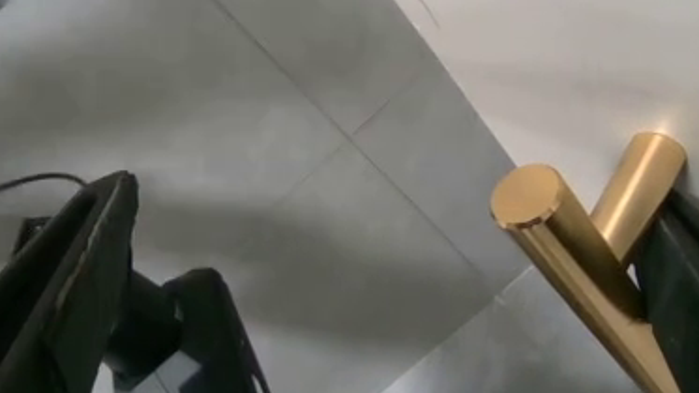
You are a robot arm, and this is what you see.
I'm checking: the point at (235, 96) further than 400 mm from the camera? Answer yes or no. Yes.
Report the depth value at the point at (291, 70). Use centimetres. 60.8
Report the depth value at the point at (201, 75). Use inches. 23.3
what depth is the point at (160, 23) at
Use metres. 0.556
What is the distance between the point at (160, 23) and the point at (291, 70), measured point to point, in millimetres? 131
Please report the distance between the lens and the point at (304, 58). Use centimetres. 60.4
